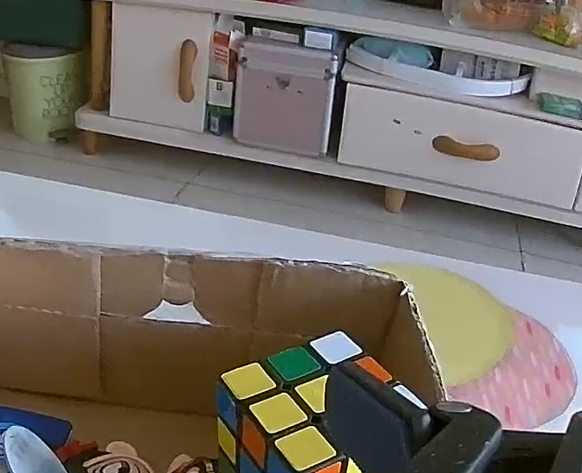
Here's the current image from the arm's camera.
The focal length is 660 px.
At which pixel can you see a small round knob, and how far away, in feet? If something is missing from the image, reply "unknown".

unknown

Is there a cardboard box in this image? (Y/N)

Y.

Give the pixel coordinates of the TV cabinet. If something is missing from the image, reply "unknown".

column 451, row 113

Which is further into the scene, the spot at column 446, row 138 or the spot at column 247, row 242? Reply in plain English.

Of the spot at column 446, row 138 and the spot at column 247, row 242, the more distant from the viewpoint is the spot at column 446, row 138.

